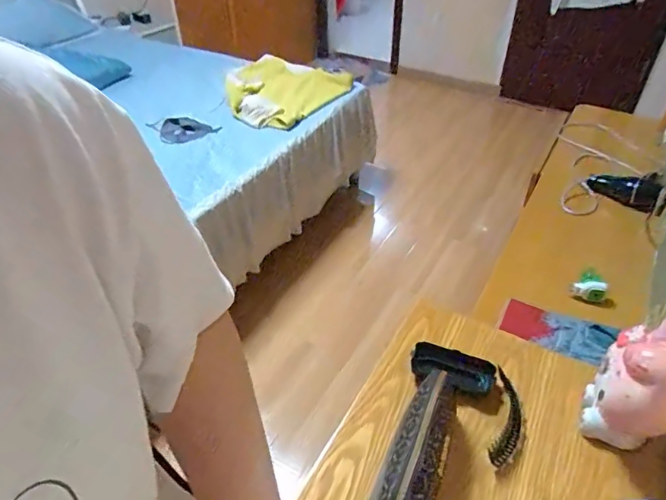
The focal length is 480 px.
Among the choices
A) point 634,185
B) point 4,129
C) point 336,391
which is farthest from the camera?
point 336,391

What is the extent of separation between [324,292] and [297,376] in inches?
12.83

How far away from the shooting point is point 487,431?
57.4 cm

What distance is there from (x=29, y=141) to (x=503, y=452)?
562 millimetres

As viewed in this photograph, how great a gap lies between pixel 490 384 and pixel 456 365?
0.049 meters

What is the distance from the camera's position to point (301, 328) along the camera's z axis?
70.71 inches

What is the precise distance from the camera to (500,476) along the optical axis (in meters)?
0.537

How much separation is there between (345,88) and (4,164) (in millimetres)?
2084

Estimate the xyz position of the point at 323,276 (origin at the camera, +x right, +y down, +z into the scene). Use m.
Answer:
(-0.037, 0.106, 1.880)

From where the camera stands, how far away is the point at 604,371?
21.15 inches

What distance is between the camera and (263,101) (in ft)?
6.255

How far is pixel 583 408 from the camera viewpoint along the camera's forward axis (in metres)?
0.582

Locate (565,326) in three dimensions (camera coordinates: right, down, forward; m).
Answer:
(0.441, 0.145, 0.884)

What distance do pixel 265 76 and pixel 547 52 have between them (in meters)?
1.528

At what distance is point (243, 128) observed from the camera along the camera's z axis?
6.154ft

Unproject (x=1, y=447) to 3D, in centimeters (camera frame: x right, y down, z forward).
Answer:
(-12.3, 7.3, 18.4)

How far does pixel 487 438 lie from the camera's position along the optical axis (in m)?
0.567

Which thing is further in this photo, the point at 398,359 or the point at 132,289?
the point at 398,359

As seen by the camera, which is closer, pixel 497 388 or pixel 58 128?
pixel 58 128

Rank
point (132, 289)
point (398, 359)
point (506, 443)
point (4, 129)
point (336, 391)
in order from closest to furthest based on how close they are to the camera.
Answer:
point (4, 129), point (132, 289), point (506, 443), point (398, 359), point (336, 391)

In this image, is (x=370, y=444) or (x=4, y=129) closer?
(x=4, y=129)

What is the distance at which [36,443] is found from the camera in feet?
0.638

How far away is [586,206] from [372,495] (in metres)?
1.237
